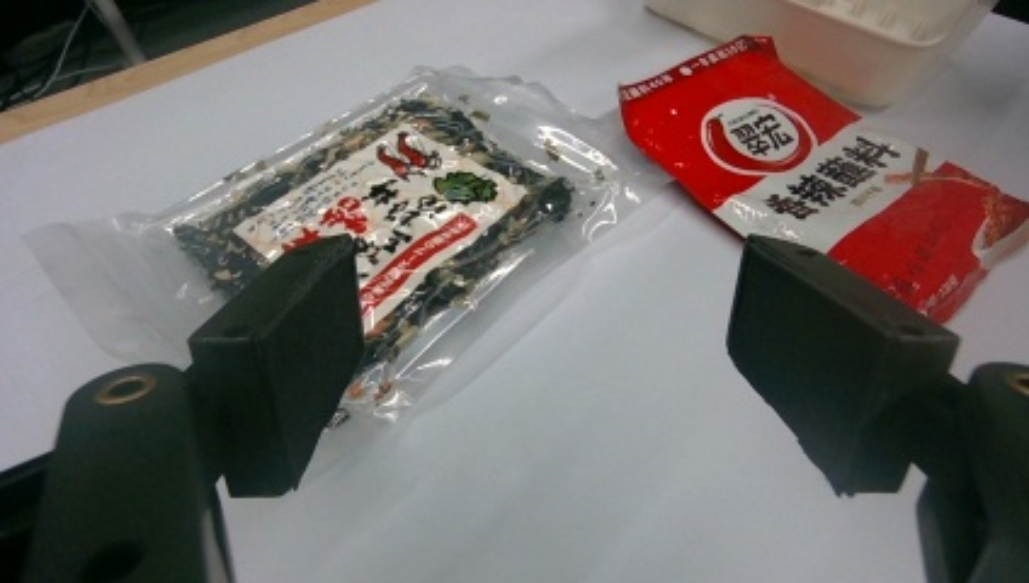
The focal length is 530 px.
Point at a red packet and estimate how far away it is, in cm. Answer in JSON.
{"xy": [804, 178], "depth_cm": 30.8}
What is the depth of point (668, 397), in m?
0.231
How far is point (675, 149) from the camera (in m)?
0.312
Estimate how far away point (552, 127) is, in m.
0.316
